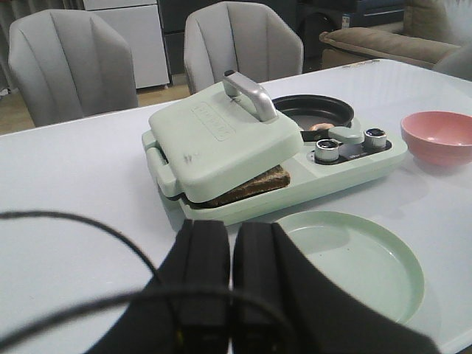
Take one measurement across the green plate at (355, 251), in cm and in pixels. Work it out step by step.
True span: about 16.6 cm
Edge pixels: (302, 212), (421, 301)
Apparent span = sqrt((421 - 302)^2 + (301 - 212)^2) = 149 px
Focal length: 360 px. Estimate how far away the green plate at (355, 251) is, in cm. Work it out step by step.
Depth = focal length * true span / apparent span = 360 * 16.6 / 149 = 40.1 cm
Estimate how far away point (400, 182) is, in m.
0.561
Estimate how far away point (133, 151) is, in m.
0.708
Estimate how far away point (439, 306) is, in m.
0.370
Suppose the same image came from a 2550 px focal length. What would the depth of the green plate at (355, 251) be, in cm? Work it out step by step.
Depth = focal length * true span / apparent span = 2550 * 16.6 / 149 = 284.1 cm
